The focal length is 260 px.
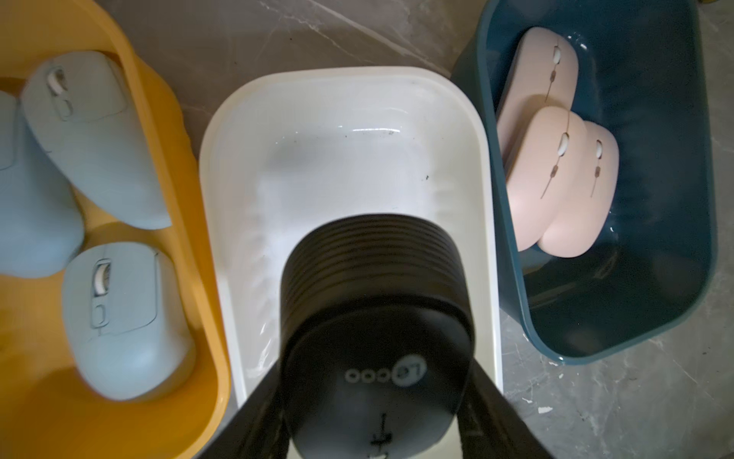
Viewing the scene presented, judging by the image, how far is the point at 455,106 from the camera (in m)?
0.15

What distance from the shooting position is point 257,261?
0.655 ft

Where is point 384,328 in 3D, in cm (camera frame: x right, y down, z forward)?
(0.4, 2.3, 6.0)

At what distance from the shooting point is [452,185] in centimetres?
19.2

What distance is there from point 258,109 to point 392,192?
0.11 m

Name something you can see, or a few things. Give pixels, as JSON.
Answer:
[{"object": "black mouse", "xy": [373, 318]}, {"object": "white bin", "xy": [337, 74]}]

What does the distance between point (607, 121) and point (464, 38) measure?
14.8 centimetres

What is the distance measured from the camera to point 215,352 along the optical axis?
5.55 inches

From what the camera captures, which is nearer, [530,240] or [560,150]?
[560,150]

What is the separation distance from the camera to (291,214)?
0.20 meters

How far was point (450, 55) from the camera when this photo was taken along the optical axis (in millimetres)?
212

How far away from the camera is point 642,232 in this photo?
223mm

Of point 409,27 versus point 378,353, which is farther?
point 409,27

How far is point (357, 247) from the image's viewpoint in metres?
0.07

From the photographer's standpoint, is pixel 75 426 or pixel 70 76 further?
pixel 75 426

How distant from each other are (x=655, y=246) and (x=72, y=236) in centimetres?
43.9

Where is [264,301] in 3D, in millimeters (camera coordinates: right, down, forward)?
(-83, 59, 203)

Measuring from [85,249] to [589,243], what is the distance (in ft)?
1.30
